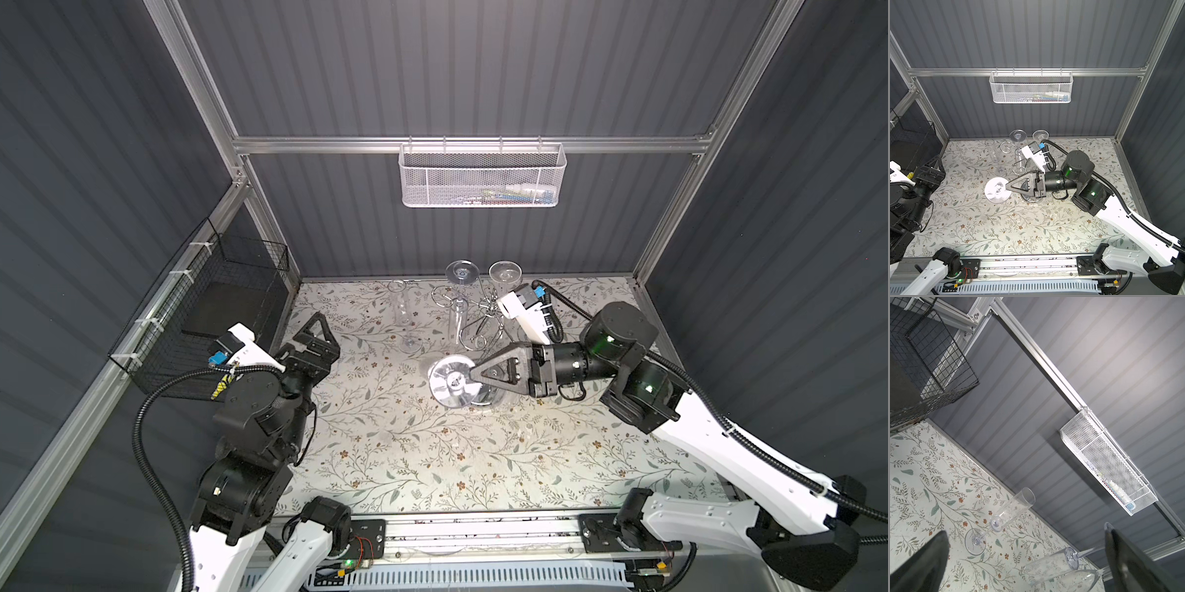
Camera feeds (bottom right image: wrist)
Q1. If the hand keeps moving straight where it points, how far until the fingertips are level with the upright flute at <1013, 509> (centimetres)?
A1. Around 23.5 centimetres forward.

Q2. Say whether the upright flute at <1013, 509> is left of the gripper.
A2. Yes.

